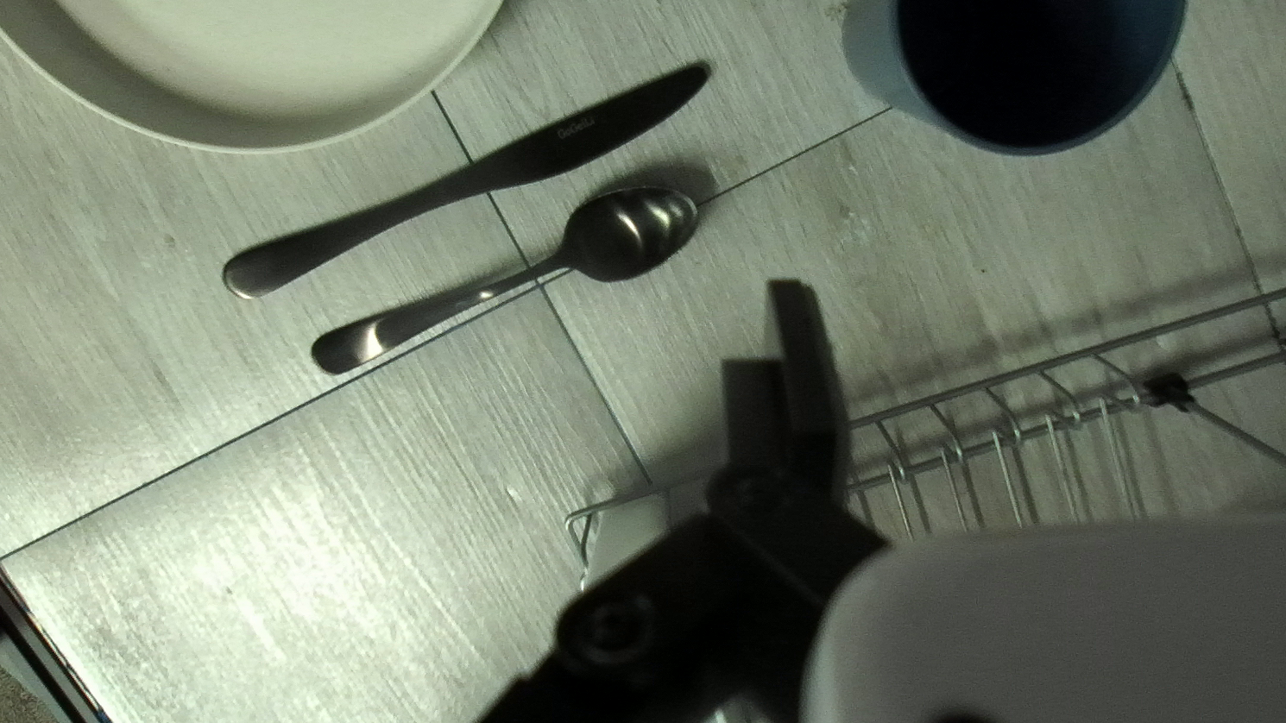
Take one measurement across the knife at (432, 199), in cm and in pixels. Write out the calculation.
Real size ≈ 23.8 cm
Edge pixels: (227, 285), (700, 88)
Size in the image = √((700 - 227)² + (285 - 88)²) = 512 px
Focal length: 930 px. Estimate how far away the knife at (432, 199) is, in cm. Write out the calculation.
Depth = focal length × real size / size in the image = 930 × 23.8 / 512 = 43.2 cm
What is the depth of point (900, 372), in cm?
45.1
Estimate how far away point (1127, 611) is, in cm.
7.6
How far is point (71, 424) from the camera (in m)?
0.447
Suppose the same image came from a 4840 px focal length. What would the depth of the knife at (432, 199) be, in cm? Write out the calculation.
Depth = focal length × real size / size in the image = 4840 × 23.8 / 512 = 225.0 cm
